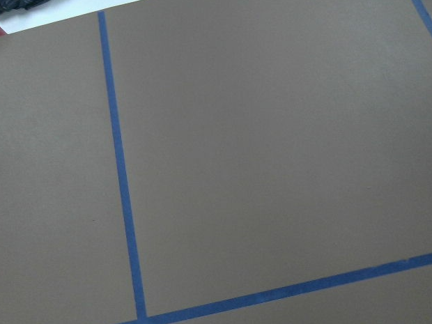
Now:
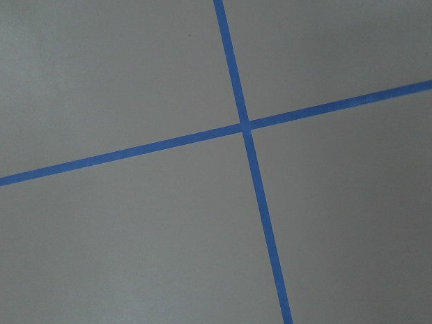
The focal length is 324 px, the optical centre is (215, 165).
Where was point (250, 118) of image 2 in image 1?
[148, 314]
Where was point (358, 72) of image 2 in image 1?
[264, 264]
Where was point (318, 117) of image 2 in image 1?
[222, 315]
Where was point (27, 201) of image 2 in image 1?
out of view
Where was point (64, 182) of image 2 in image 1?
out of view
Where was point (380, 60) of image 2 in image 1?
[286, 250]
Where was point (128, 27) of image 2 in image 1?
[36, 212]
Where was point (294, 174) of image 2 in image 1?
out of view
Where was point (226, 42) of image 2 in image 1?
[129, 229]
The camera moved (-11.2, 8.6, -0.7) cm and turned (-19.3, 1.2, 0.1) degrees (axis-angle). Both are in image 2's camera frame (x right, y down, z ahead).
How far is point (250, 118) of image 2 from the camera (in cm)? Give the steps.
Match in image 1: (148, 314)
Lens distortion: small
With the camera's turn undone = (148, 314) rotated by (19.3, -1.2, -0.1) degrees = (147, 196)
Disparity in x = 147 - 250 = -103 px
Pixels from centre = 147 - 215 = -68 px
Depth = (focal length * move right - pixels from centre * move ahead) / disparity = (324 * (-11.2) - (-68) * (-0.7)) / (-103) = (-3628.8 - 47.6) / (-103) = -3676.4 / (-103) = 35.7 cm
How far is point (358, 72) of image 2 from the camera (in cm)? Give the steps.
Match in image 1: (264, 264)
Lens distortion: small
With the camera's turn undone = (264, 264) rotated by (19.3, -1.2, -0.1) degrees = (255, 152)
Disparity in x = 255 - 358 = -103 px
Pixels from centre = 255 - 215 = 40 px
Depth = (focal length * move right - pixels from centre * move ahead) / disparity = (324 * (-11.2) - 40 * (-0.7)) / (-103) = (-3628.8 - (-28)) / (-103) = -3600.8 / (-103) = 35.0 cm
